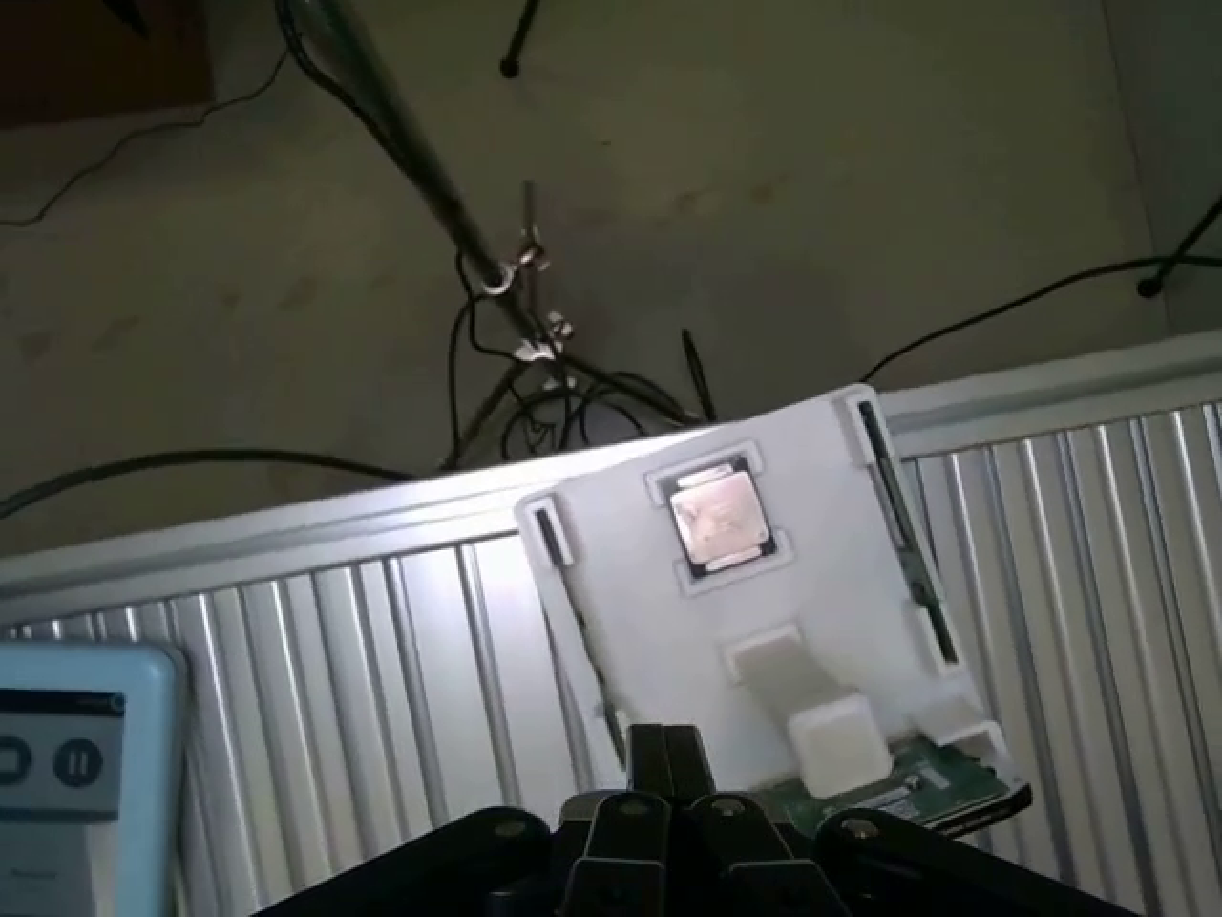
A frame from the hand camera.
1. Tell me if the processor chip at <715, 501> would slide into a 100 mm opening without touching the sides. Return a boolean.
True
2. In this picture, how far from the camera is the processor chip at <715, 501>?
0.375 m or so.
